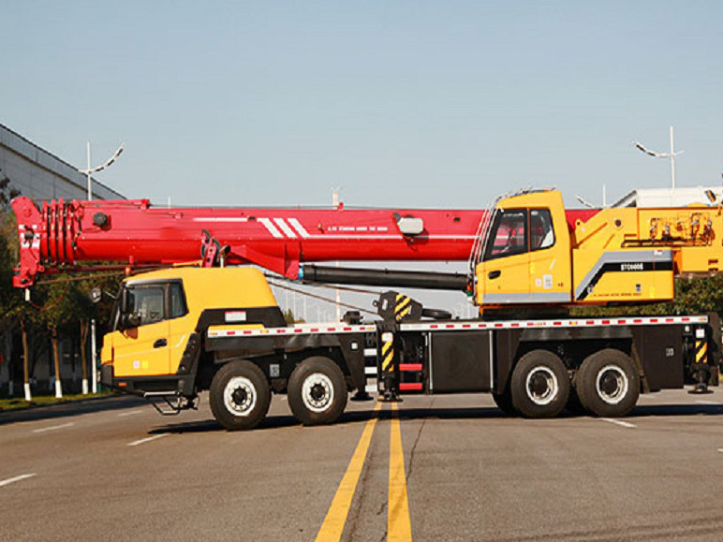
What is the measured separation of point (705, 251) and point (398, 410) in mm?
8175

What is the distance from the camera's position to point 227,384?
59.6ft

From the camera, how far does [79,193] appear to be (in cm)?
7859

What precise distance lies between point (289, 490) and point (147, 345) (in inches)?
376

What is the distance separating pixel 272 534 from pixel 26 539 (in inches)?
78.0

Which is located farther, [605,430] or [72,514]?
[605,430]

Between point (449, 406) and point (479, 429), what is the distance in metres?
8.54

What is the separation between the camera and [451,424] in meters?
17.8

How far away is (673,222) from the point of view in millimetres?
19198

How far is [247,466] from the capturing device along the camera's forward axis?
473 inches

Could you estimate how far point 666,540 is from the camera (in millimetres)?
7048

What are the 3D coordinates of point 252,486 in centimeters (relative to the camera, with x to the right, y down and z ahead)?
(-113, 223, 1022)

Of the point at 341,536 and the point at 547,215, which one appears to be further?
the point at 547,215

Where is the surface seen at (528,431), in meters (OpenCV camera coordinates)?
(2.69, 2.58, 15.88)

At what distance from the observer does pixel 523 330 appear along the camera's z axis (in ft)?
61.5

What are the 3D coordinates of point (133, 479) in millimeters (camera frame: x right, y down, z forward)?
(-2590, 2372, 11197)

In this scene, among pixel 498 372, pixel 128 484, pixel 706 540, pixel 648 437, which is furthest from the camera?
pixel 498 372

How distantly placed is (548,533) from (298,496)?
286cm

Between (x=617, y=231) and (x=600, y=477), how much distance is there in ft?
31.8

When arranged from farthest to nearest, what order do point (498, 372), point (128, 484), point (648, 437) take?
point (498, 372), point (648, 437), point (128, 484)

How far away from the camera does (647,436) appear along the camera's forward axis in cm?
1454

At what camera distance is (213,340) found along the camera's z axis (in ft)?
61.1

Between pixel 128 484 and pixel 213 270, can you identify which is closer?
pixel 128 484
